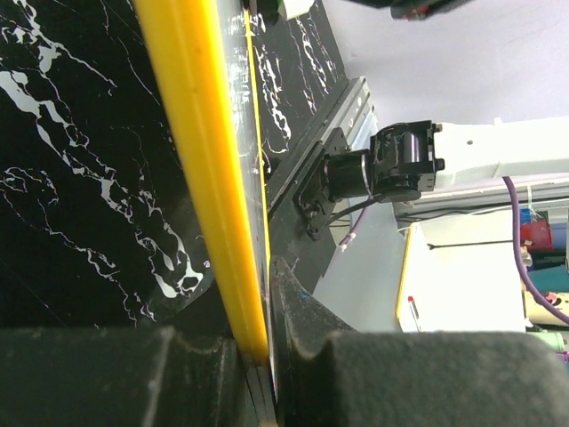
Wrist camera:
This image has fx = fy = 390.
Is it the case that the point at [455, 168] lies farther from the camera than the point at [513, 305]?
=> no
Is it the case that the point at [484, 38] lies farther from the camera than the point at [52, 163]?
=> yes
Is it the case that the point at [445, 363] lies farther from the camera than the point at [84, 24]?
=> no
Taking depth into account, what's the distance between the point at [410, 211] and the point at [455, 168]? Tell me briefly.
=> 41.4 cm
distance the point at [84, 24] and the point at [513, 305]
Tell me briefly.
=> It comes to 300.4 cm.
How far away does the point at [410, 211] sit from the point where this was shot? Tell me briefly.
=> Somewhere near 83.6 cm.
